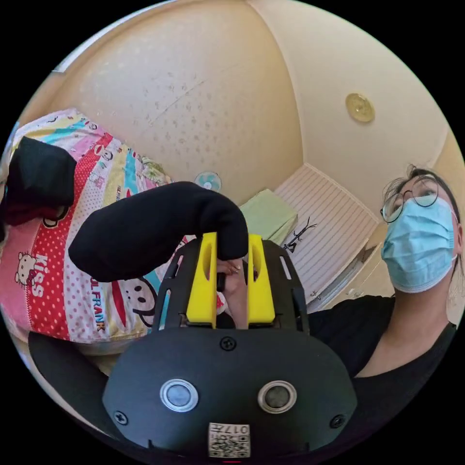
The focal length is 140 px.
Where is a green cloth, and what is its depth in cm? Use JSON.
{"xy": [267, 215], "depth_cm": 273.0}
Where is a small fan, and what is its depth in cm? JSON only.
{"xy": [207, 179], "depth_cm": 180.1}
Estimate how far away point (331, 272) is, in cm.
222.7
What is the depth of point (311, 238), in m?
2.603
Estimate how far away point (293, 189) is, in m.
3.079
